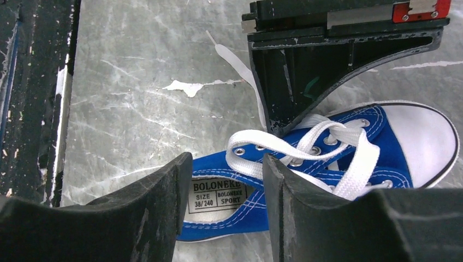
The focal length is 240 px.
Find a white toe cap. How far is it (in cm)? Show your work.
Pixel: (425, 132)
Edge pixels: (413, 104), (442, 177)
Size in the image = √((442 - 413)² + (177 - 104)²) = 79 px
Real size ≈ 5.9 cm
Depth = focal length × real size / size in the image = 240 × 5.9 / 79 = 17.9 cm
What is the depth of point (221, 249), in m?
0.206
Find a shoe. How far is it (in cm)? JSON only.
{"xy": [405, 161], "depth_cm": 17.4}
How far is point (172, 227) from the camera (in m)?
0.103
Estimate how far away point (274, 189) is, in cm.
9.7
